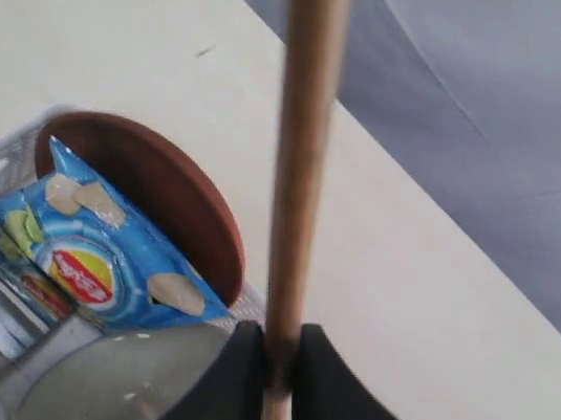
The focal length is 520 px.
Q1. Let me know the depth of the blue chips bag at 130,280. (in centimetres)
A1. Estimated at 28.6 centimetres.

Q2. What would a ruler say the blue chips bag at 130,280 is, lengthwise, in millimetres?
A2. Looks like 113 millimetres.

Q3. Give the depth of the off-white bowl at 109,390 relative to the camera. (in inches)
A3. About 12.7 inches.

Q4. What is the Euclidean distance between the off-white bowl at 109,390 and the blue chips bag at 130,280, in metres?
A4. About 0.084 metres apart.

